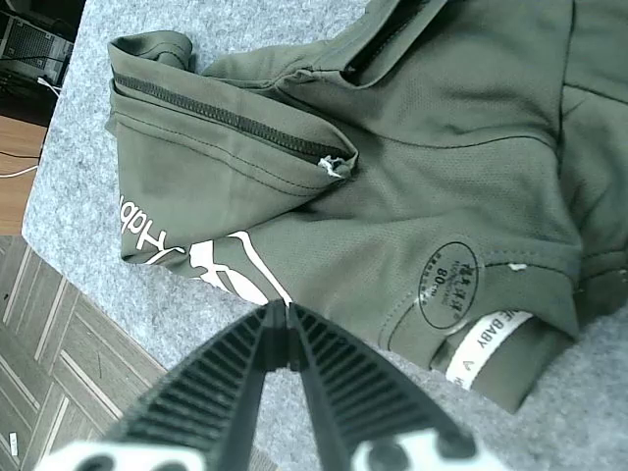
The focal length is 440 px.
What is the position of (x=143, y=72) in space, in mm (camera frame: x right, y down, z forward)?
(-87, -85, 229)

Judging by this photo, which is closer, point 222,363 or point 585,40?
point 222,363

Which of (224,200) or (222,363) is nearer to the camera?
(222,363)

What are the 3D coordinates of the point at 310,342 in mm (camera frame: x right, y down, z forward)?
(0, 27, 111)

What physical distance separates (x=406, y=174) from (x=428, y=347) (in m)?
0.076

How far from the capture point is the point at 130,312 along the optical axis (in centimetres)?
29.2

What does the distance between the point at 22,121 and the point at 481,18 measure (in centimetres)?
131.6

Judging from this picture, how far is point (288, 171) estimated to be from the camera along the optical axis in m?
0.199

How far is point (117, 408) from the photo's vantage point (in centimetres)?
126.2

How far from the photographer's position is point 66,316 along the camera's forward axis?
1392 millimetres

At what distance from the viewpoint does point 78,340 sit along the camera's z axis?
1.358 metres

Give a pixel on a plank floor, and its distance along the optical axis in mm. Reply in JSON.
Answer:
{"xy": [39, 324], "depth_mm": 1461}

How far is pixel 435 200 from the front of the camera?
18.9cm

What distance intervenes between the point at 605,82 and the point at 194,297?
0.225 meters

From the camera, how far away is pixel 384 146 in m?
0.205

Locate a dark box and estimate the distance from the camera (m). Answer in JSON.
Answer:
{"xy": [29, 44], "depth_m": 1.247}

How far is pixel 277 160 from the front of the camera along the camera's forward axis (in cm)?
20.1

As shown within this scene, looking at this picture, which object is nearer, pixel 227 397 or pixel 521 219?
pixel 227 397

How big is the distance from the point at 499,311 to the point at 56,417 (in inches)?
63.57
